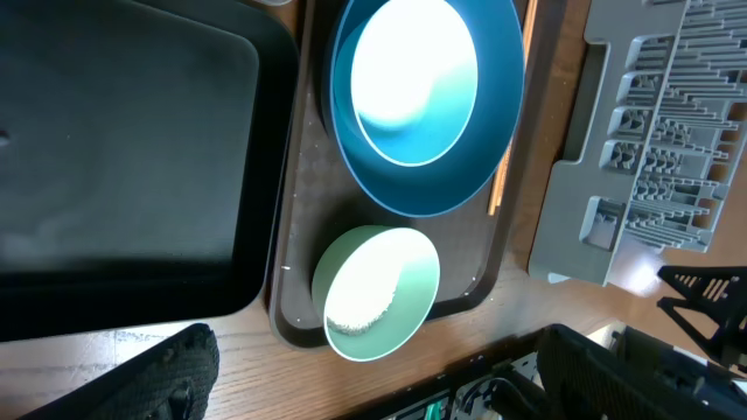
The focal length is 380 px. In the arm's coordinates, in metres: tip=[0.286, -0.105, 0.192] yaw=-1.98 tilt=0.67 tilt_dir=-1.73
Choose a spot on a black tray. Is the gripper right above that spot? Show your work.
Black tray: at (114, 64)
Where the gripper would land: (188, 187)
Gap right in the image ≈ -0.029 m
Gap up in the image ≈ 0.075 m
Image right, in the arm's axes = (cos(yaw), sin(yaw)) = (cos(-1.98), sin(-1.98)) = (-0.398, -0.917)
Image up, in the arm's axes = (-sin(yaw), cos(yaw)) = (0.917, -0.398)
Move = gap right × image right + gap up × image up = -0.029 × (-0.398, -0.917) + 0.075 × (0.917, -0.398) = (0.080, -0.003) m
Goal = tip + move = (0.286, -0.105) + (0.080, -0.003) = (0.366, -0.108) m
Distance to move = √(0.080² + (-0.003)²) = 0.080 m
Lined up (within 0.02 m)? 0.080 ≥ 0.02, so no
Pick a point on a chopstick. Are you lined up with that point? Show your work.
Chopstick: at (496, 197)
Where the gripper would land: (188, 187)
Gap right in the image ≈ 0.324 m
Gap up in the image ≈ -0.053 m
Image right, in the arm's axes = (cos(yaw), sin(yaw)) = (cos(-1.98), sin(-1.98)) = (-0.398, -0.917)
Image up, in the arm's axes = (-sin(yaw), cos(yaw)) = (0.917, -0.398)
Move = gap right × image right + gap up × image up = 0.324 × (-0.398, -0.917) + (-0.053) × (0.917, -0.398) = (-0.178, -0.276) m
Goal = tip + move = (0.286, -0.105) + (-0.178, -0.276) = (0.108, -0.381) m
Distance to move = √((-0.178)² + (-0.276)²) = 0.328 m
Lined up (within 0.02 m)? 0.328 ≥ 0.02, so no
